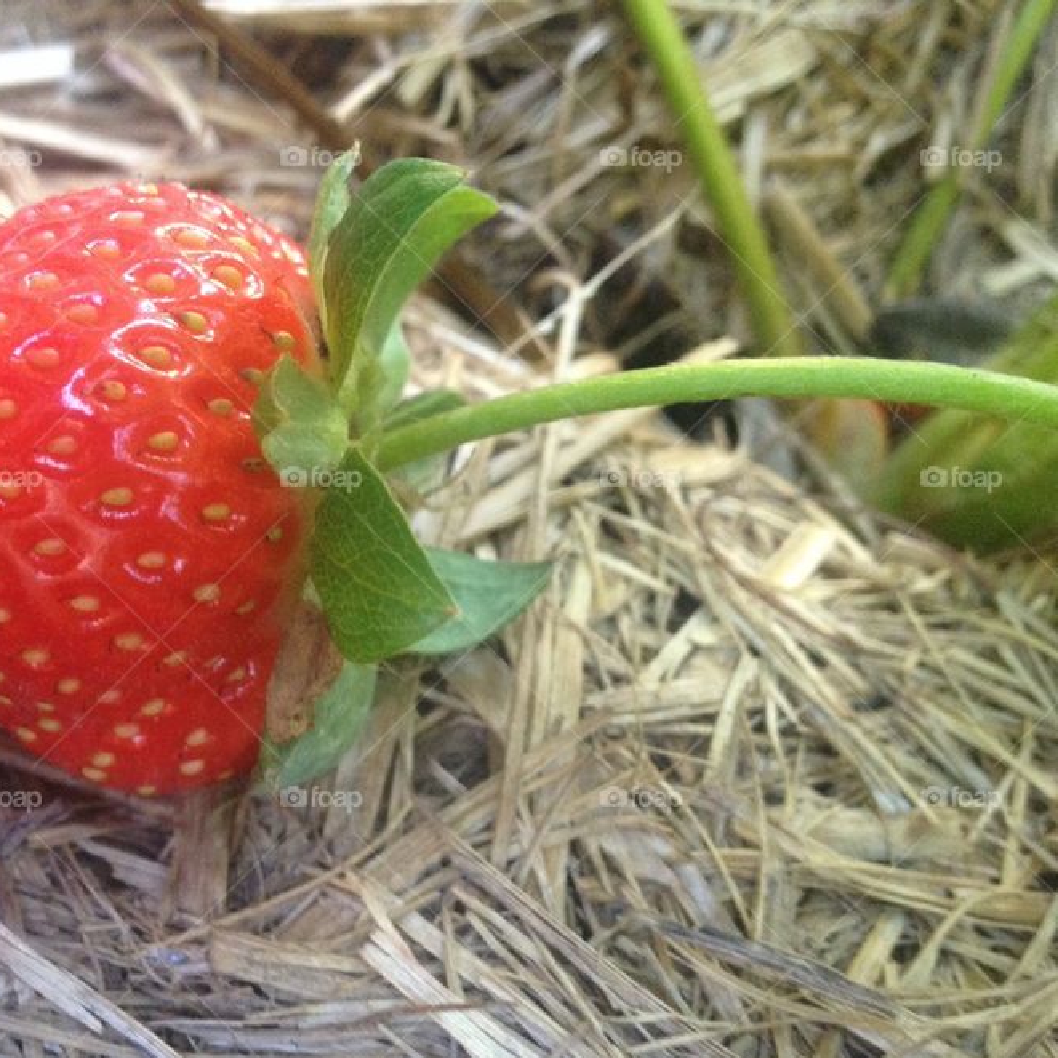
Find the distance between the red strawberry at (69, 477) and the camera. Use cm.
10.5 centimeters.

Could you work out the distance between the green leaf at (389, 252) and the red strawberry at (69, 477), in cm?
2.2 centimeters.

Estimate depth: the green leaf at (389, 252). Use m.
0.103 meters.

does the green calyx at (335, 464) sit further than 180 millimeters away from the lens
No.

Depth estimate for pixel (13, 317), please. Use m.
0.106 meters.

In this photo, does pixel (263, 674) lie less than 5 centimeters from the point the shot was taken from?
No.

